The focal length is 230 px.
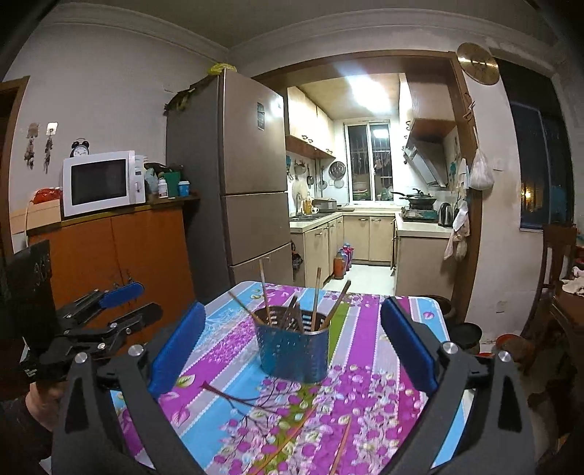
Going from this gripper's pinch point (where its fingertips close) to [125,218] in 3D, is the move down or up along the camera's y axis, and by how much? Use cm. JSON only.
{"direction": "up", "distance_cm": 13.8}

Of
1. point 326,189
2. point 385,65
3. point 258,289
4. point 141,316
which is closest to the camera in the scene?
point 141,316

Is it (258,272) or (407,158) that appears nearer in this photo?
(258,272)

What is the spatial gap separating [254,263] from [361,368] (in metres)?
0.895

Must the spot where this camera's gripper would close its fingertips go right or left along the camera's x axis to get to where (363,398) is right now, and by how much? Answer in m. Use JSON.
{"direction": "right", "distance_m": 0.132}

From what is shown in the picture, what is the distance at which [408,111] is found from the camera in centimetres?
157.1

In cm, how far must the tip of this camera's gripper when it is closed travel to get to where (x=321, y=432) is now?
31.4

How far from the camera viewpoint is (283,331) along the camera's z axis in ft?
1.211

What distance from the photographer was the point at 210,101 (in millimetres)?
962

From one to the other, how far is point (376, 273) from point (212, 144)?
2590mm

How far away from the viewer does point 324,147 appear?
2912 millimetres

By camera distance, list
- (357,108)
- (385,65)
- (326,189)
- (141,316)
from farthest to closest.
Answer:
(326,189), (357,108), (385,65), (141,316)

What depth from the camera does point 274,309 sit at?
1.482ft

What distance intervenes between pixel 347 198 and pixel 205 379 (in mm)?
3481

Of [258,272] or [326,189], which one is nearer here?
[258,272]

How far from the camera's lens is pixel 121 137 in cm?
93.6

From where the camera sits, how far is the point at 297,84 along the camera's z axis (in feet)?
5.288

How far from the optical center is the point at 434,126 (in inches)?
55.35

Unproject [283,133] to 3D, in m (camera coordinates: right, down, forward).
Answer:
(-0.067, -0.721, 1.375)

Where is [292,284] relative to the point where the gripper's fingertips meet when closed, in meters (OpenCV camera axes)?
(-0.008, 0.267, 1.464)

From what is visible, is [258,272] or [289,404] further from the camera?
[258,272]

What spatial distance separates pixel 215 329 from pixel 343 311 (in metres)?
0.392

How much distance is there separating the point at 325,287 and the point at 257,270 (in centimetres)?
151.7

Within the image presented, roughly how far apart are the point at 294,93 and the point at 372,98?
1.114 meters

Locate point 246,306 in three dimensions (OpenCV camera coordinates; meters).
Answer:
(-0.158, 0.219, 0.731)

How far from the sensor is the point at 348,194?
3.534 m

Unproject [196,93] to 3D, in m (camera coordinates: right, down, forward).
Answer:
(-0.565, -0.868, 1.011)
